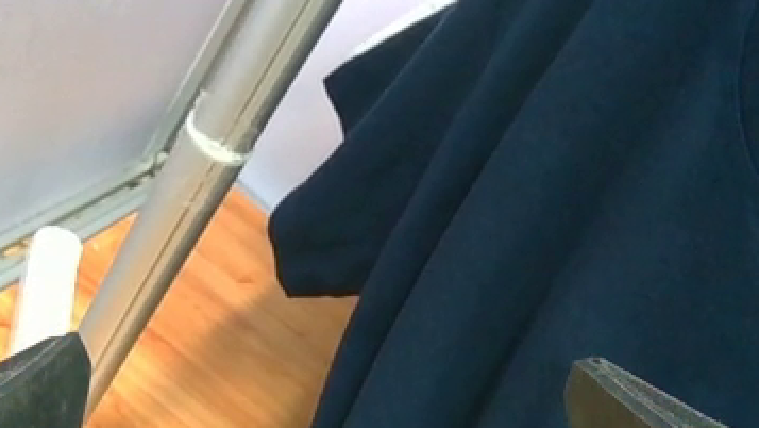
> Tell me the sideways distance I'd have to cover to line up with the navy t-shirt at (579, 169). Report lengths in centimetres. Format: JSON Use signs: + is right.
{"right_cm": 9.9}
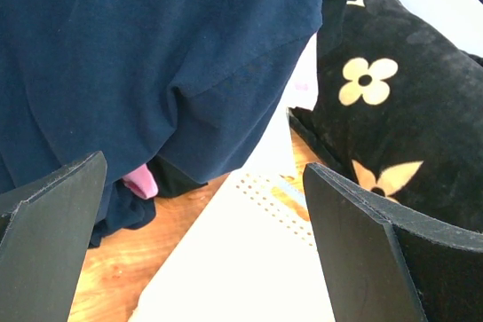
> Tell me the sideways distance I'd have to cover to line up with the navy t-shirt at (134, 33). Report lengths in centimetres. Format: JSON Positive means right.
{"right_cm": -4.5}
